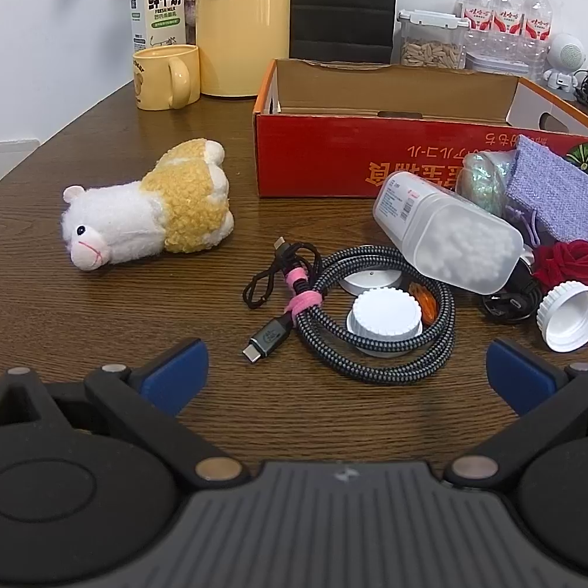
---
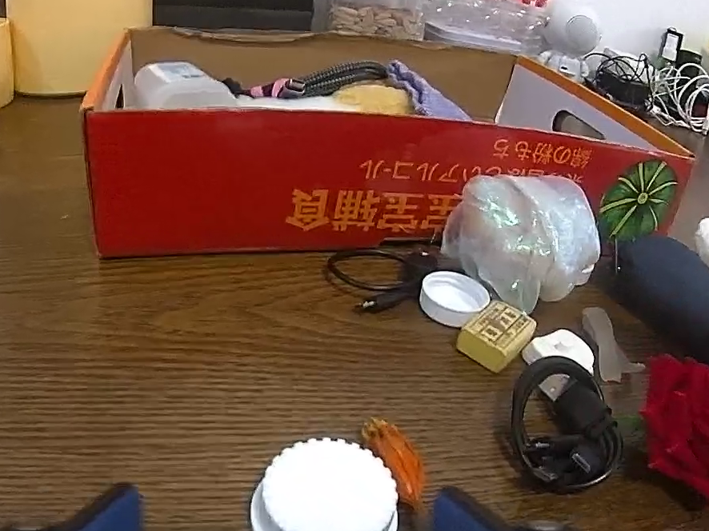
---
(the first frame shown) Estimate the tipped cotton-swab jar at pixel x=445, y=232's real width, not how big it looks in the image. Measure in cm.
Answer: roughly 4.7 centimeters
